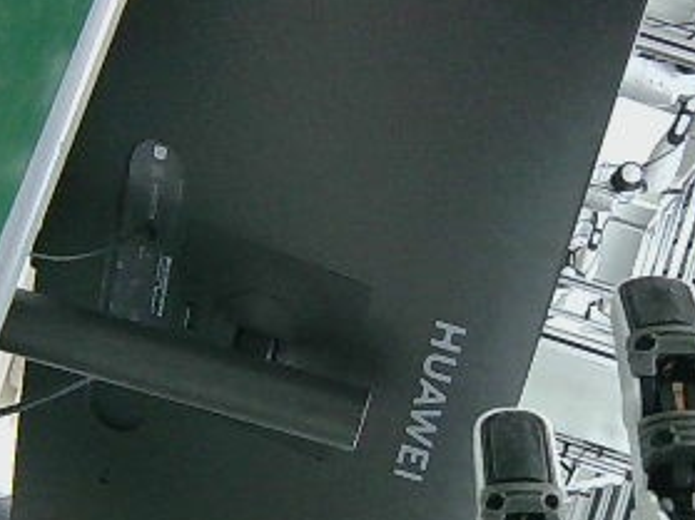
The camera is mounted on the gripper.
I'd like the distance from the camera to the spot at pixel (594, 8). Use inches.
23 inches
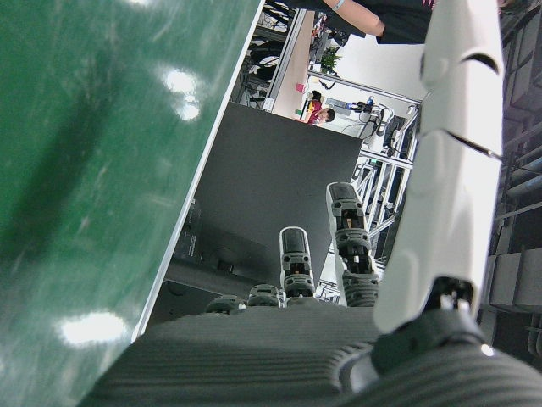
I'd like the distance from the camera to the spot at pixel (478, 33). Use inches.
3 inches
